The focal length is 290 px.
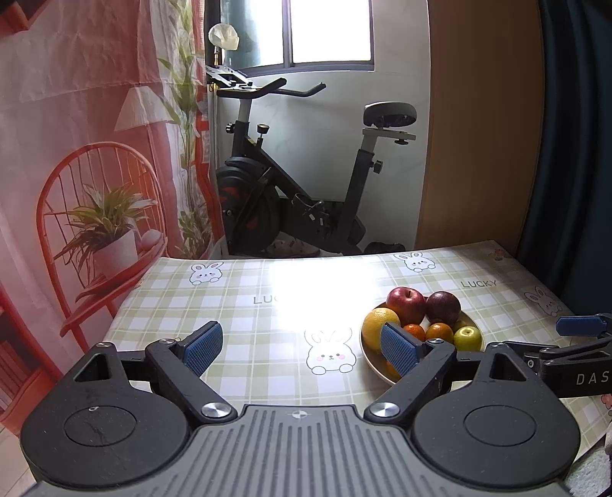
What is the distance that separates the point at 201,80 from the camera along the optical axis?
916 mm

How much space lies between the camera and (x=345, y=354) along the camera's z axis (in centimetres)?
38.7

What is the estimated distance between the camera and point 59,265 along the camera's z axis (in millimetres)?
449

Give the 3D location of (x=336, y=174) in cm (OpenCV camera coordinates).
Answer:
(18.1, -42.0, 139.1)

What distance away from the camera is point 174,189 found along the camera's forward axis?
0.850 metres

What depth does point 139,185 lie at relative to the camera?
66.3 centimetres

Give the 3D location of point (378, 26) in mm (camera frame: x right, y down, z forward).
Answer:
(351, -1035, 933)

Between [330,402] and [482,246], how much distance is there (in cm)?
57.4

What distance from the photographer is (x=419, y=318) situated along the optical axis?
38.2 centimetres

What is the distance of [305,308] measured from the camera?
18.74 inches

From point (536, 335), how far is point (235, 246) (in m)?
1.330

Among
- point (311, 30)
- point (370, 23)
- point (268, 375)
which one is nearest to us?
point (268, 375)

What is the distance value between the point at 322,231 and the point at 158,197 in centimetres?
70.9

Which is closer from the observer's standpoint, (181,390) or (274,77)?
(181,390)

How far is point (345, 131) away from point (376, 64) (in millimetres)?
368

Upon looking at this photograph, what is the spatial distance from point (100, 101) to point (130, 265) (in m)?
0.428

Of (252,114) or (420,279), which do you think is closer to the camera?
(420,279)

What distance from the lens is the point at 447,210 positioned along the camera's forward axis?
68.5cm

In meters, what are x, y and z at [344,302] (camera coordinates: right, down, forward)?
(0.077, 0.076, 0.486)

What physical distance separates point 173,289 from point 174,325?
4.33 inches

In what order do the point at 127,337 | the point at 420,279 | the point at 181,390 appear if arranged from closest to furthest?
the point at 181,390 → the point at 127,337 → the point at 420,279

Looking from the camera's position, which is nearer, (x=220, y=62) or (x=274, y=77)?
(x=274, y=77)

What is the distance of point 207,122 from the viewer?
3.490ft
